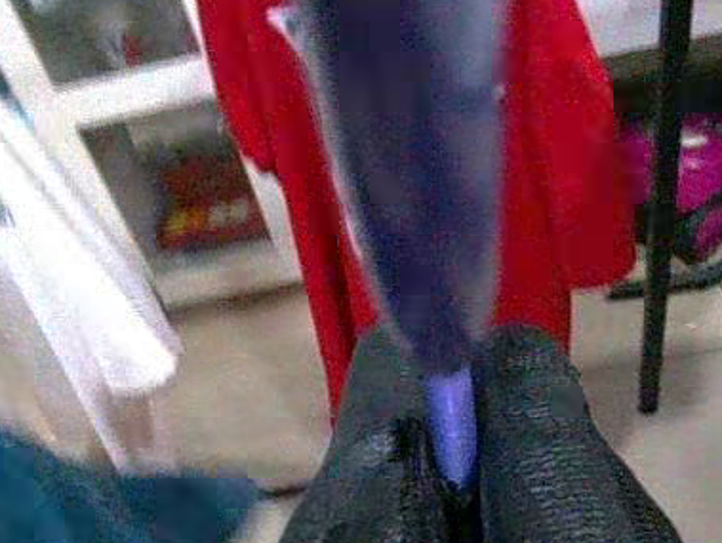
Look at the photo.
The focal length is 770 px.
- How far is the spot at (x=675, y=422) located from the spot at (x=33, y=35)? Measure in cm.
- 102.1 cm
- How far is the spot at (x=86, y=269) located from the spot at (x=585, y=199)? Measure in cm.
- 37.0 cm
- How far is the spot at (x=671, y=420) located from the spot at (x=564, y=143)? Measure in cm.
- 61.2 cm
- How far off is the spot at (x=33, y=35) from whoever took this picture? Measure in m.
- 1.116 m
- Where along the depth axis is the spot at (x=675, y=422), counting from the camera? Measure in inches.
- 38.7 in
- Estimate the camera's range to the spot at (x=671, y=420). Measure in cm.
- 98.7 cm
